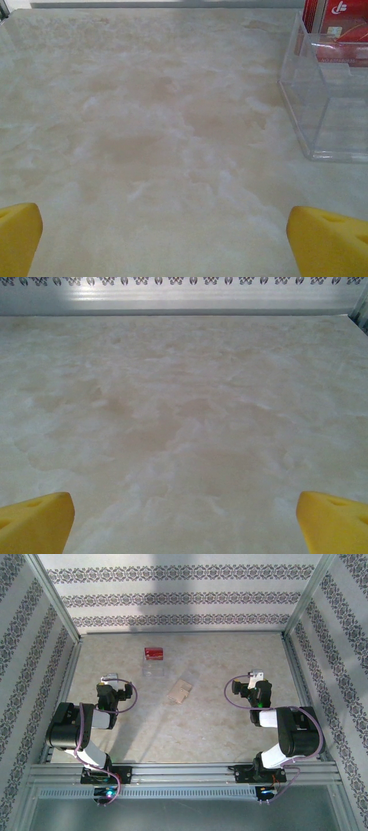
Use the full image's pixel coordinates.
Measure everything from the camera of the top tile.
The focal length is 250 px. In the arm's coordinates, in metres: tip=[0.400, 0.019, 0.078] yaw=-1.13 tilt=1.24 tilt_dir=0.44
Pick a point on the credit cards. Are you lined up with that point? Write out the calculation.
Credit cards: at (338, 16)
Going straight down, the gripper lands at: (162, 269)
Offset right in the picture ≈ 0.140 m
Offset up in the picture ≈ 0.161 m
Picture right, in the arm's axes = (cos(yaw), sin(yaw)) = (cos(-1.13), sin(-1.13)) = (0.427, -0.904)
Picture up, in the arm's axes = (-sin(yaw), cos(yaw)) = (0.904, 0.427)
Move = offset right * picture right + offset up * picture up = 0.140 * (0.427, -0.904) + 0.161 * (0.904, 0.427) = (0.205, -0.058) m
Target = tip + move = (0.400, 0.019) + (0.205, -0.058) = (0.605, -0.039) m
Distance to move = sqrt(0.205^2 + (-0.058)^2) = 0.213 m
Lined up (within 0.02 m)? 0.213 >= 0.02, so no
